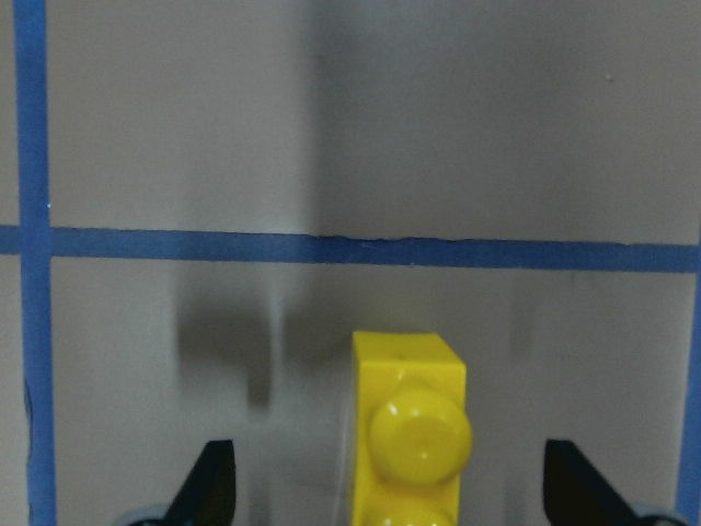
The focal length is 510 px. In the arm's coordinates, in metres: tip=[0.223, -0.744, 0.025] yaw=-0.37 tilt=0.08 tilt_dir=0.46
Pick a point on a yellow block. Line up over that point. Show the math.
Yellow block: pixel (412, 424)
Where the gripper would land: (392, 447)
Error right in the picture: about 0.002 m
Error up in the picture: about 0.017 m
Picture right, in the arm's axes = (cos(yaw), sin(yaw)) = (cos(-0.37), sin(-0.37)) = (0.932, -0.362)
Picture up, in the arm's axes = (-sin(yaw), cos(yaw)) = (0.362, 0.932)
Move = error right * picture right + error up * picture up = 0.002 * (0.932, -0.362) + 0.017 * (0.362, 0.932) = (0.008, 0.015) m
Target = tip + move = (0.223, -0.744) + (0.008, 0.015) = (0.231, -0.729) m
Length of the move = sqrt(0.008^2 + 0.015^2) = 0.017 m
Lined up before the move (within 0.02 m)? 0.017 < 0.02, so yes
